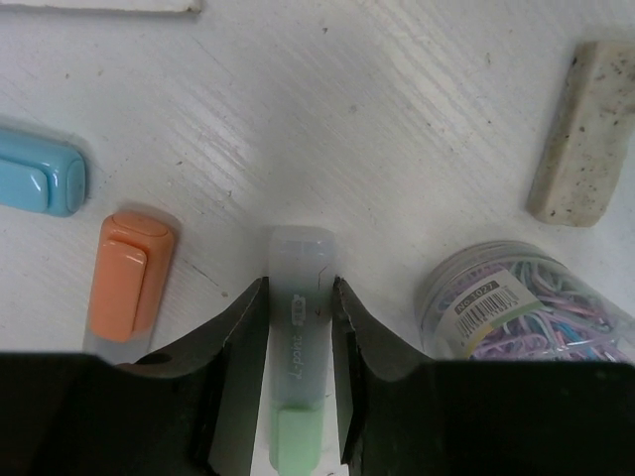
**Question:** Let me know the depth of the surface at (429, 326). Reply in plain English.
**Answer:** It's 139 millimetres away.

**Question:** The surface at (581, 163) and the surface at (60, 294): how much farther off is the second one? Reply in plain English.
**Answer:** Looks like 32 millimetres.

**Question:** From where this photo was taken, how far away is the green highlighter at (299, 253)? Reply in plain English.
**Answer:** Roughly 134 millimetres from the viewpoint.

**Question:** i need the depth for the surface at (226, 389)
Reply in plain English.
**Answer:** It's 72 millimetres away.

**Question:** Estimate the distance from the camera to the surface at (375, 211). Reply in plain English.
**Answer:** 136 millimetres.

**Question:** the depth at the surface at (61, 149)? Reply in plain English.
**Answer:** About 118 millimetres from the camera.

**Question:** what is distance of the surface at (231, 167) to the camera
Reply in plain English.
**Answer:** Its depth is about 129 millimetres.

